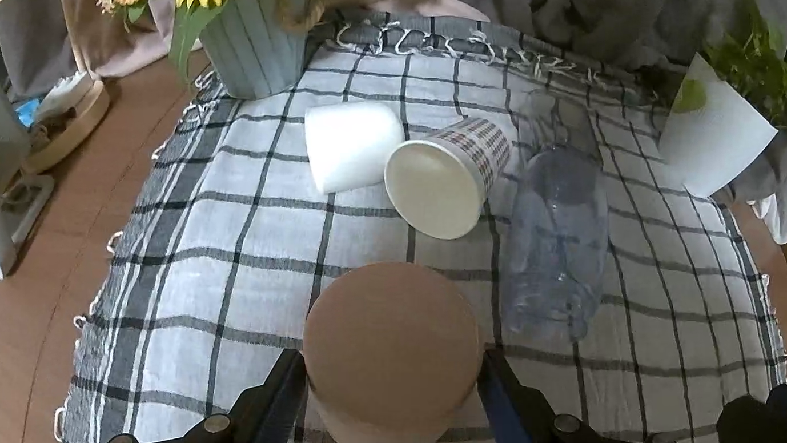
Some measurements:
A crop window is centered on the sunflower vase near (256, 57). To re-center it on the paper cup near (440, 176), which way should it slide, left or right? Return JSON.

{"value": "right"}

After a horizontal flip of the picture, which one should I tell a viewer is the leftmost, the sunflower vase or the paper cup near (440, 176)? Return JSON.

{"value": "the paper cup"}

